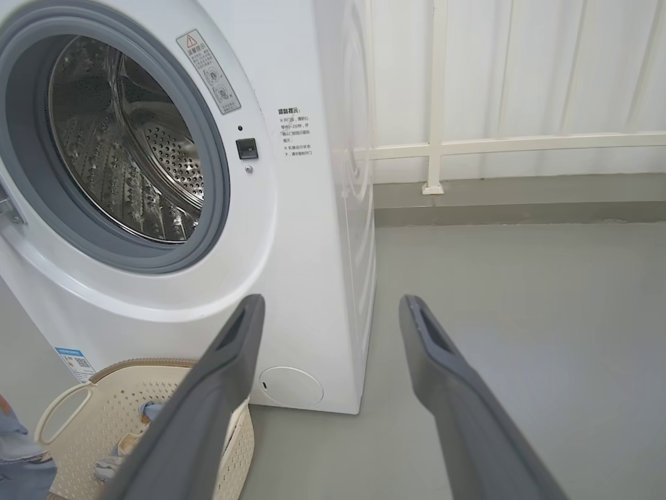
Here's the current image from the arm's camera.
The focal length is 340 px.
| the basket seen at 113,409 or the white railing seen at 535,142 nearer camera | basket |
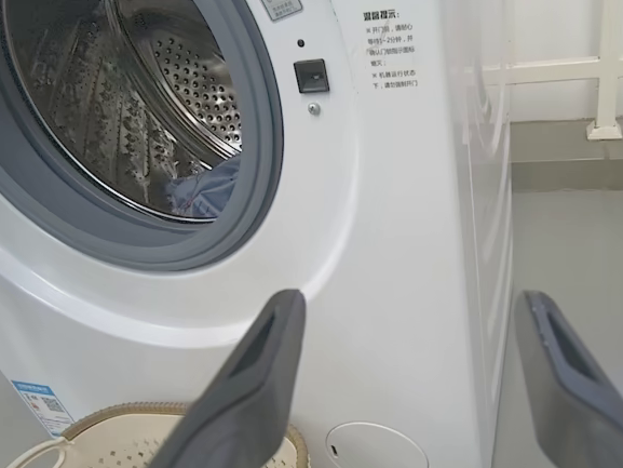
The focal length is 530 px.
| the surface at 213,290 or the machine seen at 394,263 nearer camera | machine seen at 394,263 |
